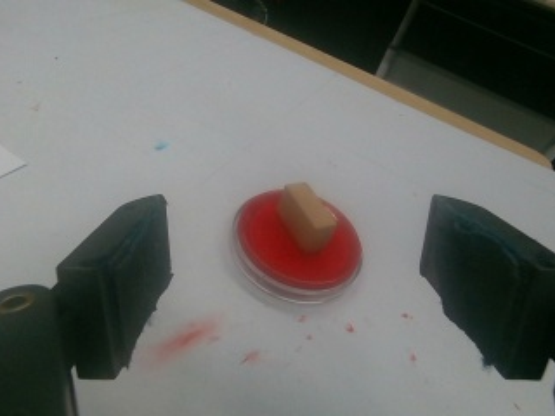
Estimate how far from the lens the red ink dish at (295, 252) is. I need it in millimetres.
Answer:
roughly 216 mm
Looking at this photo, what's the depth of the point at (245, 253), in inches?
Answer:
roughly 8.2 in
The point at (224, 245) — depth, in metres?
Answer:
roughly 0.227 m
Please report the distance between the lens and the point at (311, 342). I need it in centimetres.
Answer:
roughly 19.7 cm
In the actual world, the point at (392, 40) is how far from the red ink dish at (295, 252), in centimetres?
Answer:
roughly 160.3 cm
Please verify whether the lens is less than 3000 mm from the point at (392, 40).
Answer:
yes
